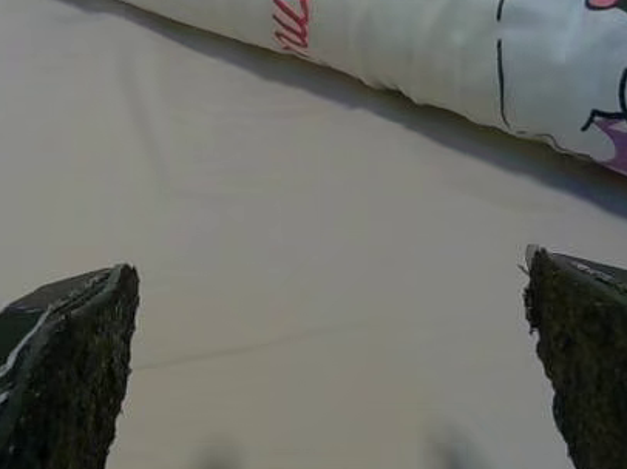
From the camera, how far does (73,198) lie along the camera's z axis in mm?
280

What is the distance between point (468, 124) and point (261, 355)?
141 mm

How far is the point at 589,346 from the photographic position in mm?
89

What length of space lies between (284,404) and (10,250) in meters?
0.14

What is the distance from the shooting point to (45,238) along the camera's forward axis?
0.27m

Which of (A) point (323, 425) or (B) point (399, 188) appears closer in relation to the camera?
(A) point (323, 425)

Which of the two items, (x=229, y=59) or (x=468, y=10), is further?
(x=229, y=59)

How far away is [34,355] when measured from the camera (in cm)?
6.8

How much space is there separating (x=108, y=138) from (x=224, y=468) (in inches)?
6.91

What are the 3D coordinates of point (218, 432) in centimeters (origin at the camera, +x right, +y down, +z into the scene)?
(-3.2, 6.7, 21.0)

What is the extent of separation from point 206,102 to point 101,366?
243mm

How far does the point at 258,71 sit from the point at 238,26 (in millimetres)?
25

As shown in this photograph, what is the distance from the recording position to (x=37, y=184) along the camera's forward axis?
0.29m

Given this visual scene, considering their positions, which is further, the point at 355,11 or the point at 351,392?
the point at 355,11

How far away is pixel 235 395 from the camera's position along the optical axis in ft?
0.71

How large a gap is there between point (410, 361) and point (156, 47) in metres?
0.24

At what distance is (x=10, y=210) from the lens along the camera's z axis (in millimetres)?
278

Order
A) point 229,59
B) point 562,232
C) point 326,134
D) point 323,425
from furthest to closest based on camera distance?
point 229,59 → point 326,134 → point 562,232 → point 323,425

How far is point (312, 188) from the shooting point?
10.69 inches

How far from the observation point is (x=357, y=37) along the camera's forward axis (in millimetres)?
273

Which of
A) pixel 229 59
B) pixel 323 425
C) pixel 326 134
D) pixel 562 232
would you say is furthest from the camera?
pixel 229 59

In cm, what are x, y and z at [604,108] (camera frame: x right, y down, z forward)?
(10.1, -4.4, 22.4)

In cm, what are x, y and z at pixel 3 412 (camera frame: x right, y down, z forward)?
(-3.1, 1.8, 6.2)
